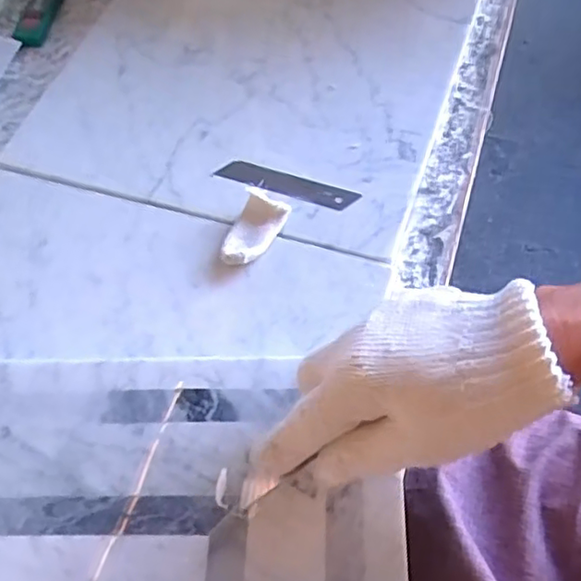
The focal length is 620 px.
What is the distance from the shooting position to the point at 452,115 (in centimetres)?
48.2

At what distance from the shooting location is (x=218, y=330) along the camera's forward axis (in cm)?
39.2

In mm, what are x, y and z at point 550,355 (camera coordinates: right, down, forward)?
(106, 26, 249)

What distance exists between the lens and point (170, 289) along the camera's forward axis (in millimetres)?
409

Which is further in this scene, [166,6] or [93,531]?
[166,6]

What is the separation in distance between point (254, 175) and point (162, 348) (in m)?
0.15

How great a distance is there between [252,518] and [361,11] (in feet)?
1.37

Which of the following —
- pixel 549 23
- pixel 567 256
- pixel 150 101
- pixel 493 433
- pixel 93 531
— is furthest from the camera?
pixel 549 23

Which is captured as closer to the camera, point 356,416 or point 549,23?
point 356,416

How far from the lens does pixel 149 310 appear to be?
0.40m

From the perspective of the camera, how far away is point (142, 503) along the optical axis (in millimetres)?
328

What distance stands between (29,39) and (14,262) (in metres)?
0.23

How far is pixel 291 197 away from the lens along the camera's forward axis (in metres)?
0.44

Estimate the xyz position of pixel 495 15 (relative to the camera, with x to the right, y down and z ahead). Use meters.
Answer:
(0.176, -0.235, 0.537)

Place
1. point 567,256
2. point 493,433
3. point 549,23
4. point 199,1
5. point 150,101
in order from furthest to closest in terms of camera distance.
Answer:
1. point 549,23
2. point 567,256
3. point 199,1
4. point 150,101
5. point 493,433

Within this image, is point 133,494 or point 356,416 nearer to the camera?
point 356,416

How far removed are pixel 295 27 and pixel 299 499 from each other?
15.22 inches

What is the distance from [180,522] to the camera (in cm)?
32.3

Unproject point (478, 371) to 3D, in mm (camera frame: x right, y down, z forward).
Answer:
(78, 34, 254)

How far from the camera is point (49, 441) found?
1.153ft

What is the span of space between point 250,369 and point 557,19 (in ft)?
5.04

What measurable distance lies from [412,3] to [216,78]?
0.598 ft

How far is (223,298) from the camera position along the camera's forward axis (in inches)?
15.95
